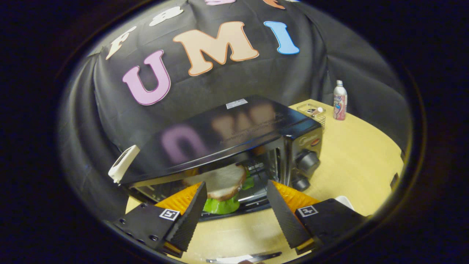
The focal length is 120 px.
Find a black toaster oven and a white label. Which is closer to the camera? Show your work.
Black toaster oven: pixel (227, 146), depth ~ 12.9 cm
White label: pixel (236, 103), depth ~ 26.7 cm
Compare the depths: 12.9 < 26.7
Closer to the camera: black toaster oven
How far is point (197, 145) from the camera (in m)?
0.15
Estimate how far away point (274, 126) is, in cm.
13.8
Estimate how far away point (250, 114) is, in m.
0.19
